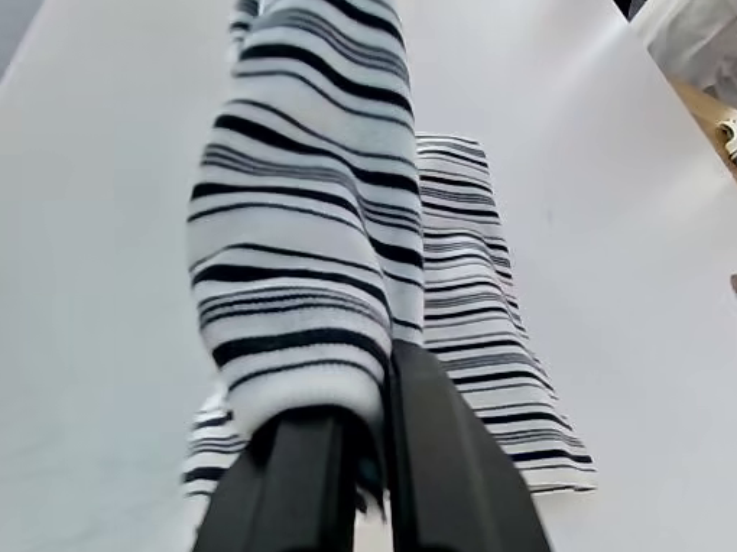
Measured from the camera, pixel x=726, y=283 is 34.6 cm away.
The distance between the lens and the T-shirt at x=308, y=213 is 9.1 cm.
The camera sees pixel x=244, y=307 at a depth of 8.0 cm.
Out of pixel x=214, y=305 and pixel x=519, y=493, the one further from the camera is pixel x=214, y=305.
In camera coordinates, pixel x=275, y=425 has a depth of 6.9 cm.
Along the camera's viewing axis, pixel x=467, y=450 is 6.3 cm out.
